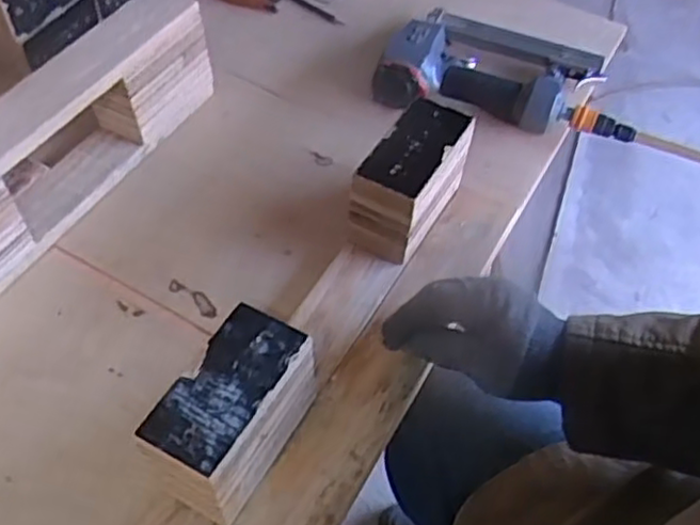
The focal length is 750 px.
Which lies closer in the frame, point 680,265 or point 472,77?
point 472,77

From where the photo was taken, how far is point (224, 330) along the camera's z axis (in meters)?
0.516

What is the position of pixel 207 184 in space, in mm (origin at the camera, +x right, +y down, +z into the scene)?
(-143, -79, 748)

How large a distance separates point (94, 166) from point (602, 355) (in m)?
0.506

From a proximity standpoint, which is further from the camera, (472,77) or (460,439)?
(472,77)

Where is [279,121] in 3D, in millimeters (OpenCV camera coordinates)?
(-77, -152, 805)

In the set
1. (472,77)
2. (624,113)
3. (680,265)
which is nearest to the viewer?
(472,77)

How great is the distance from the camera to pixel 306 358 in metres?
0.523

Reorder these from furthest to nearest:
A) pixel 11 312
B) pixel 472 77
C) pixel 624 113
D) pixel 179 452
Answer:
pixel 624 113 > pixel 472 77 > pixel 11 312 > pixel 179 452

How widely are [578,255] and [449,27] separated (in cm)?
69.8

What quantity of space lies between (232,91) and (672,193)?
1.007 meters

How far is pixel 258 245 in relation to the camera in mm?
710

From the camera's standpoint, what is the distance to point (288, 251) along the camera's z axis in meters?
0.705

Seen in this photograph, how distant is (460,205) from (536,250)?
2.609 ft

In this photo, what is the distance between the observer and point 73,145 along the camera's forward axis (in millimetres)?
752

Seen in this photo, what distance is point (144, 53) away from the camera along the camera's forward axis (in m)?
0.701

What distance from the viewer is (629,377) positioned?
49.7 cm

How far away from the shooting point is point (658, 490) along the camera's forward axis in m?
0.538

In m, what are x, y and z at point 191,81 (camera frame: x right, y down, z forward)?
(-0.164, -0.187, 0.773)

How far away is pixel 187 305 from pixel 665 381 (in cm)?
39.0

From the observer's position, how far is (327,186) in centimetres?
75.0

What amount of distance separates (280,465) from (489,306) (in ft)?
0.628

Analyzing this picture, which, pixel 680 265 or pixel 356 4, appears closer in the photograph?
pixel 356 4
